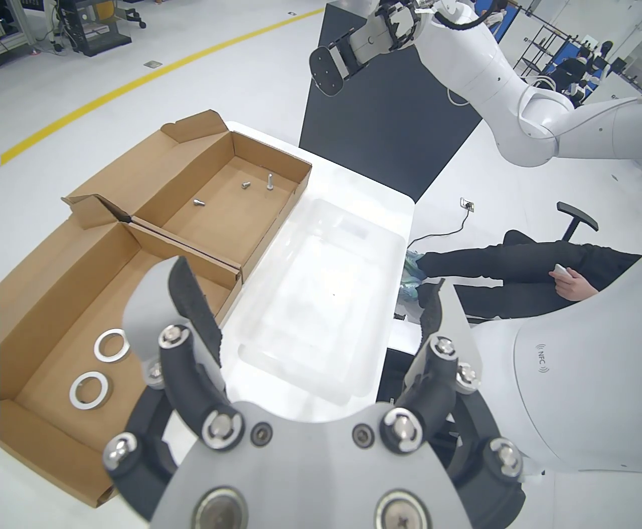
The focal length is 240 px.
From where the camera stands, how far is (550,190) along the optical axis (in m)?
2.51

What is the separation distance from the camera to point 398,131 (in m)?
1.09

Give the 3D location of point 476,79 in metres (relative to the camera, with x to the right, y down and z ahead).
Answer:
(0.273, -0.316, 0.375)

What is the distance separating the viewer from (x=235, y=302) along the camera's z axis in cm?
42.6

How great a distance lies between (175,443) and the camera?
1.013 ft

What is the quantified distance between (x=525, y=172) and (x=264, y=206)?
3.35 metres

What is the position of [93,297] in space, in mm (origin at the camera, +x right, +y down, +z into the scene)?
(-361, 49, 376)

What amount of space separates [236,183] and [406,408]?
0.59 metres

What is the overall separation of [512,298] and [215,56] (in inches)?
127.00

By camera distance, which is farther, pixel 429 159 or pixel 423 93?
pixel 429 159

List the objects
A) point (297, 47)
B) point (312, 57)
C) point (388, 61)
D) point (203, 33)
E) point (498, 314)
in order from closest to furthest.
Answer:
point (312, 57) < point (388, 61) < point (498, 314) < point (203, 33) < point (297, 47)

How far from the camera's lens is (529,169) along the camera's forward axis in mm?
2617

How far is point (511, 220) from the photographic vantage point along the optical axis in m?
2.00

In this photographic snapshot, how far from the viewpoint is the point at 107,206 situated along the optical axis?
15.39 inches

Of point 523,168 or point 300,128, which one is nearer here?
point 300,128

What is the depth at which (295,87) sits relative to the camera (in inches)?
92.66

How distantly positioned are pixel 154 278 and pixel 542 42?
7.27 metres

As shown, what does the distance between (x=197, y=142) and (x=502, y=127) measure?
2.159ft

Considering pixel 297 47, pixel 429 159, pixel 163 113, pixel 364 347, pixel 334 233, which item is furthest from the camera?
pixel 297 47

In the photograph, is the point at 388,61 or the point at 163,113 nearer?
the point at 388,61

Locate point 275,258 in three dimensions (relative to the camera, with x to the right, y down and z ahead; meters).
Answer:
(-0.076, -0.019, 0.488)

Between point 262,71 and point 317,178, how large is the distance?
2532 millimetres

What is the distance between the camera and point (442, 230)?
1.71 metres
